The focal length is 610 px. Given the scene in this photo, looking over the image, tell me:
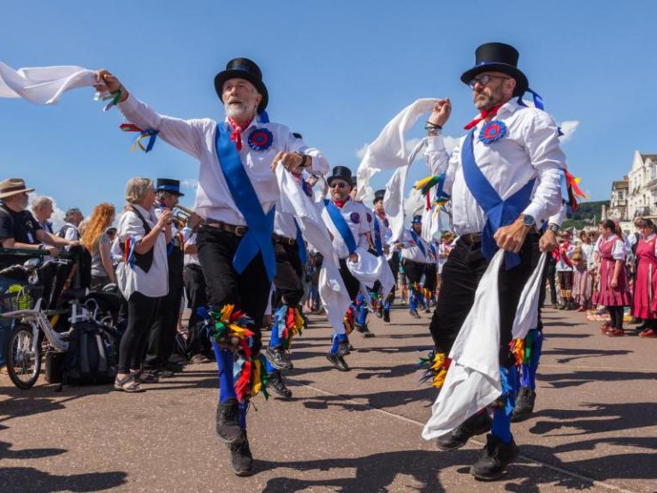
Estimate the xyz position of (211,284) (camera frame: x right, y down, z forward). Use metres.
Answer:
(-0.68, 0.22, 3.56)

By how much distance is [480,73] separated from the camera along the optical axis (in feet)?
12.0

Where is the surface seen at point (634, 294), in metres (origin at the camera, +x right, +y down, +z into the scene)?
(5.23, 0.81, 10.65)

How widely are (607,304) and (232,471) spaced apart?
28.8ft

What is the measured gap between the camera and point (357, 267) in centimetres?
772

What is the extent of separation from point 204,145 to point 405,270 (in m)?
9.90

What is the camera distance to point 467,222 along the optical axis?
351 cm

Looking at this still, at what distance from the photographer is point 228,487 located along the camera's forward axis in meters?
2.98

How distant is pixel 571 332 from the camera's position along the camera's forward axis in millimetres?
10365

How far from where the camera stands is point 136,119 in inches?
137

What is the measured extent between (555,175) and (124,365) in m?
4.12

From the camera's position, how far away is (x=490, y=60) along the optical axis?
3.59m

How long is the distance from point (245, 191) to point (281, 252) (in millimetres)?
1765

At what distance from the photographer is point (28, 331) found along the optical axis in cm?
580

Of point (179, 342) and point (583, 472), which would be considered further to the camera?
point (179, 342)

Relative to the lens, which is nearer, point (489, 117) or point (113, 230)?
point (489, 117)

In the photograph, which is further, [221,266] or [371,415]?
[371,415]

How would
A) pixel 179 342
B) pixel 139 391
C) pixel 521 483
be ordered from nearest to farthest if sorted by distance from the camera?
1. pixel 521 483
2. pixel 139 391
3. pixel 179 342

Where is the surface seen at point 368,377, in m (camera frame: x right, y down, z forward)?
(0.39, 1.29, 6.07)

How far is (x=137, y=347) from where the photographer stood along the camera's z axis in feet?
18.8

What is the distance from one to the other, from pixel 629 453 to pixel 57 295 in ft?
17.6

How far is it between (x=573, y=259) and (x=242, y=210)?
12.8 m

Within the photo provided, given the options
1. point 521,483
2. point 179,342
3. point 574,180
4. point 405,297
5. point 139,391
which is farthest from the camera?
point 405,297
